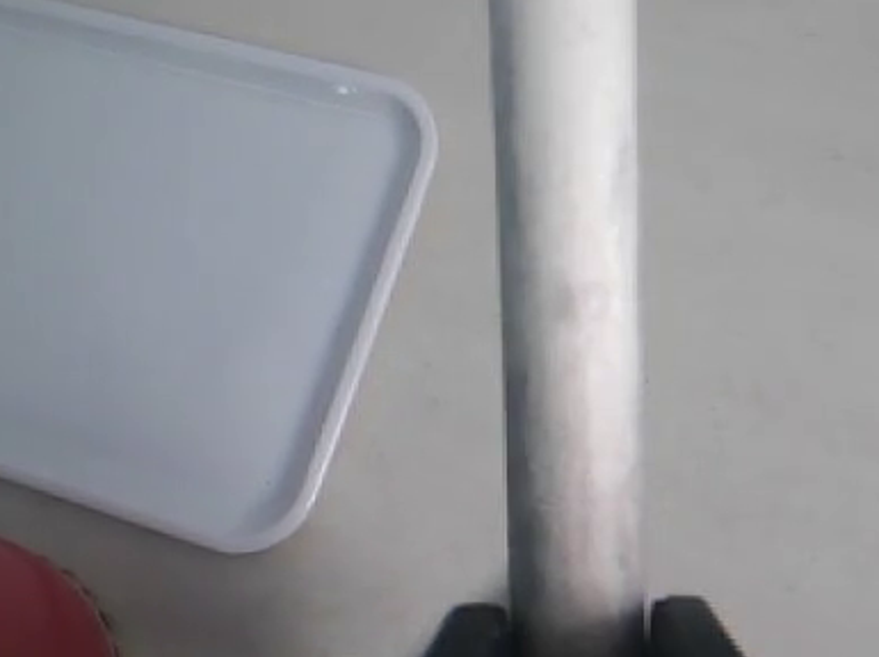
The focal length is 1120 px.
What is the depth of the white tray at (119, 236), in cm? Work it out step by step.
Real span ≈ 19.7 cm
Edge pixels: (27, 482), (182, 33)
Apparent span = √((182 − 27)² + (482 − 33)²) = 475 px
Depth = focal length × real span / apparent span = 1120 × 19.7 / 475 = 46.5 cm
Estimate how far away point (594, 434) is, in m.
0.10
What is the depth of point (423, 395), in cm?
43.0
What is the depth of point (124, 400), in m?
0.45
